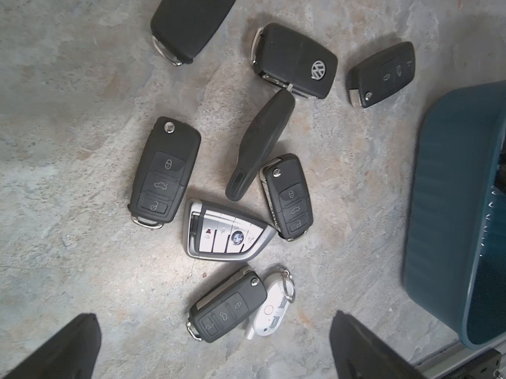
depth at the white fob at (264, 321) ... 21.7 centimeters.
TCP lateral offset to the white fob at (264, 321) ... Right by 4.1 centimeters.
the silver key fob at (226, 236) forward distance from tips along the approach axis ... 8.5 centimeters.
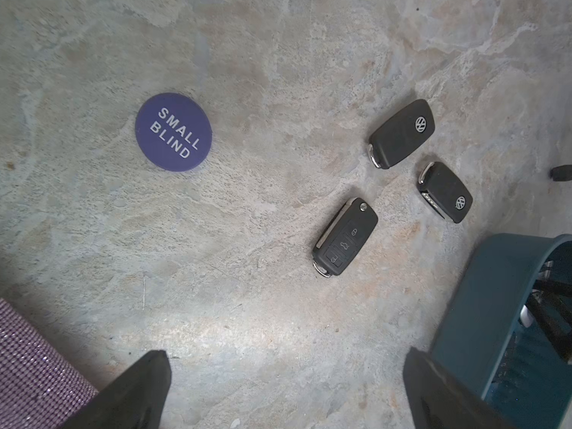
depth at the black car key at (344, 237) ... 20.9 centimeters.
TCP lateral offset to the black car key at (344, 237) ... Right by 4.6 centimeters.
